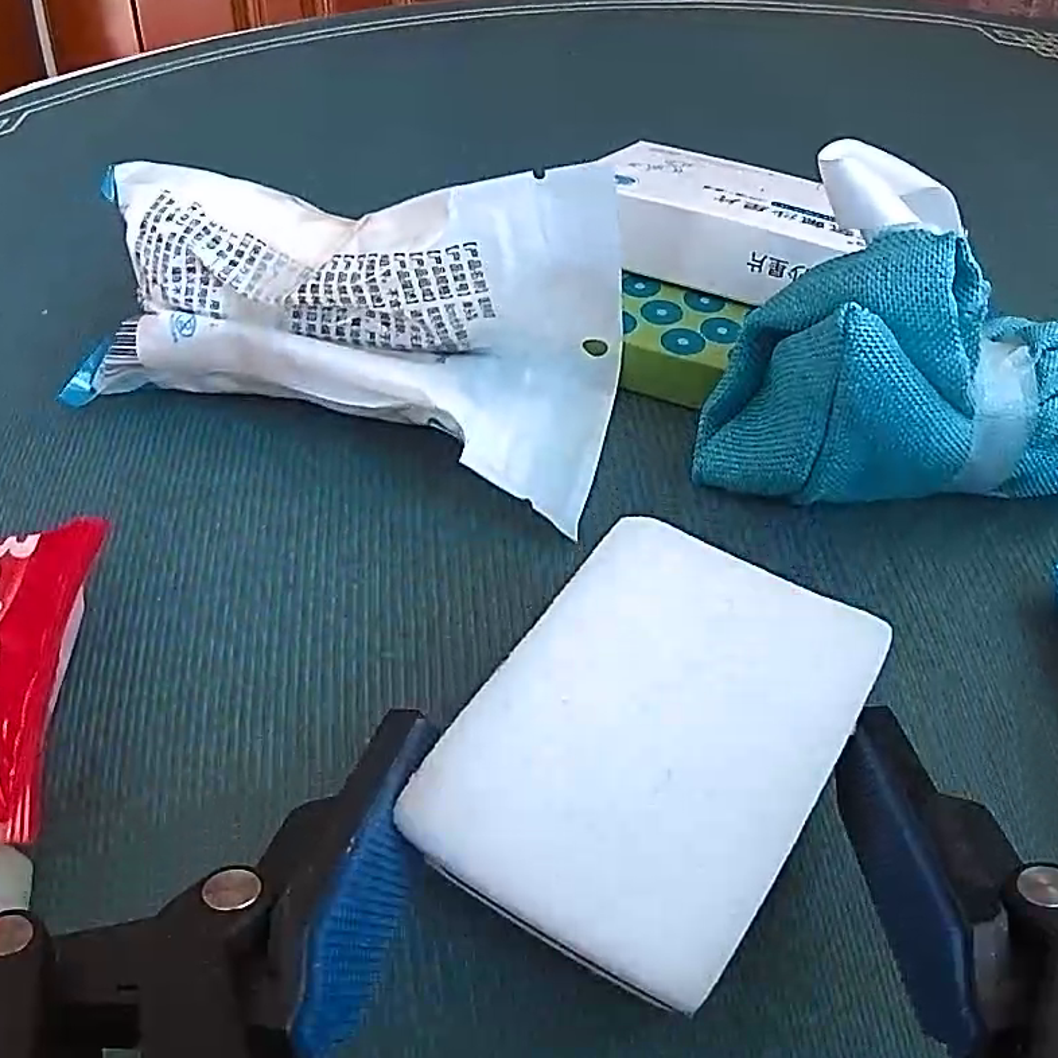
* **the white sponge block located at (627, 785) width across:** 4.3cm
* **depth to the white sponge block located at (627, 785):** 9.7cm
